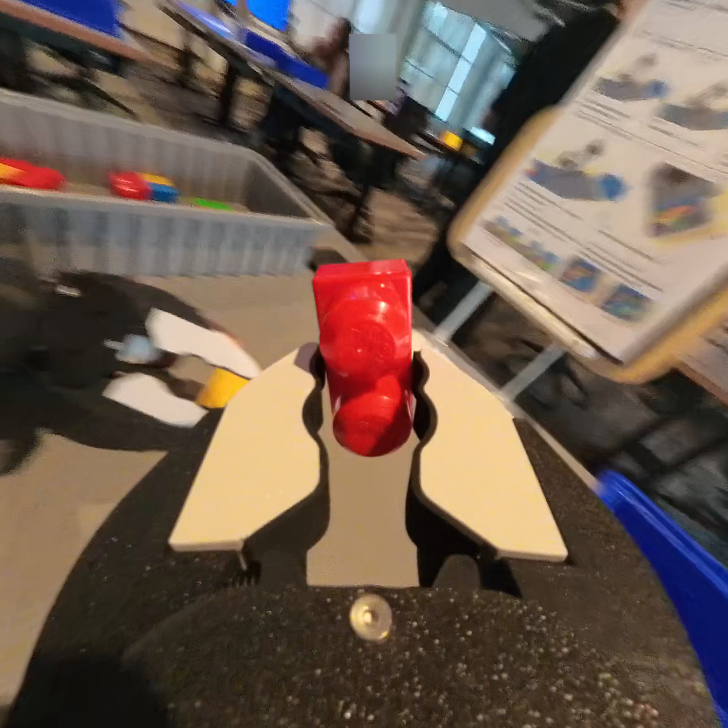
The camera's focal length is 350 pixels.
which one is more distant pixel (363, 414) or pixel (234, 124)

Pixel (234, 124).

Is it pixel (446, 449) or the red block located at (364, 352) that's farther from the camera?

The red block located at (364, 352).

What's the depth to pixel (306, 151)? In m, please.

3.652 m.

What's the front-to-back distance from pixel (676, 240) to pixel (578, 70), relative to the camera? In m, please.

0.693 m.

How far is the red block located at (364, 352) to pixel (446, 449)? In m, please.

0.037 m.

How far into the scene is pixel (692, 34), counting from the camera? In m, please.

0.387 m.

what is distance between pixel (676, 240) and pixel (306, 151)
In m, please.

3.952 m.

